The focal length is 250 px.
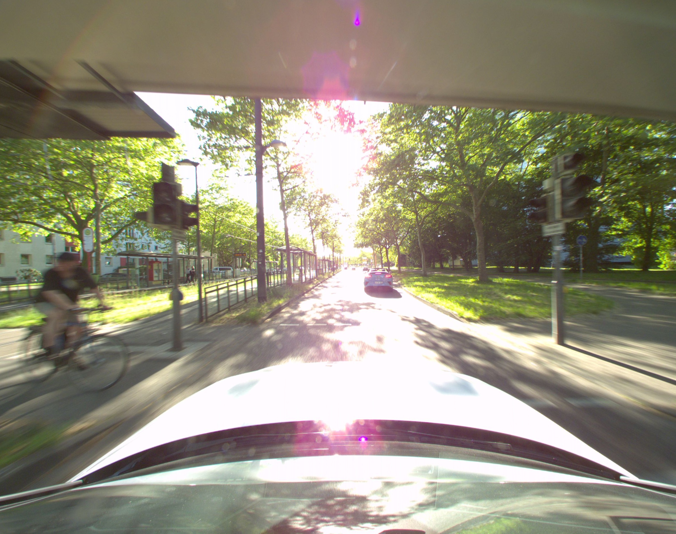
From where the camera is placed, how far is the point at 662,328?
17.7 ft

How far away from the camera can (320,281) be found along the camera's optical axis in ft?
77.5

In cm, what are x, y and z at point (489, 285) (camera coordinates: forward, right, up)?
(1457, 847, -113)

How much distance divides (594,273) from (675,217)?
9.45 metres

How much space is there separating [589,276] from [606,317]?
49.6ft

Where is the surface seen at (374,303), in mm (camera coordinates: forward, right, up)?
(10447, 1299, -1549)

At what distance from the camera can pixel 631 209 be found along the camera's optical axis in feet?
71.7

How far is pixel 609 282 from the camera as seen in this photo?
528 inches

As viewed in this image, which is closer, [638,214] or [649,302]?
[649,302]

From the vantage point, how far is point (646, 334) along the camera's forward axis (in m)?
5.07

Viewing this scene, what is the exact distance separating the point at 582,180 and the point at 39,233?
43536 mm

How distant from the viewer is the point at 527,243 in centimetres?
2445

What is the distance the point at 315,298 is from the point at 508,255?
22349 millimetres

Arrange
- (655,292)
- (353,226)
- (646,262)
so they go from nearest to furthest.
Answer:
(655,292) < (646,262) < (353,226)

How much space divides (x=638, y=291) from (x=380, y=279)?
36.2 feet

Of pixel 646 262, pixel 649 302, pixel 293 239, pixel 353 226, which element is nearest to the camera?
pixel 649 302

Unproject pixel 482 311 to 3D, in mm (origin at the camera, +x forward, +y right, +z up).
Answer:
(7266, 4027, -1309)

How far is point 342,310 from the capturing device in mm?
8897

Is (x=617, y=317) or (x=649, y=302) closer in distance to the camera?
(x=617, y=317)

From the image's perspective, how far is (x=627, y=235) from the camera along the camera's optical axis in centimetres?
2372

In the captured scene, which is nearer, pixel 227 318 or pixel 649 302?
pixel 227 318

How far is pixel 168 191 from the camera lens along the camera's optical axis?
4653 millimetres

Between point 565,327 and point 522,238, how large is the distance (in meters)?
21.9
